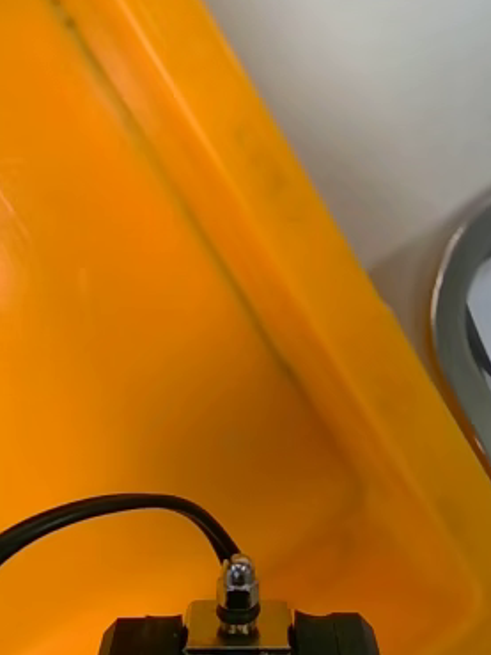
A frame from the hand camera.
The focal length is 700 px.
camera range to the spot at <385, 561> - 8 inches.
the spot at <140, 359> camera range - 8 inches.
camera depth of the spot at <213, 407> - 9 inches.
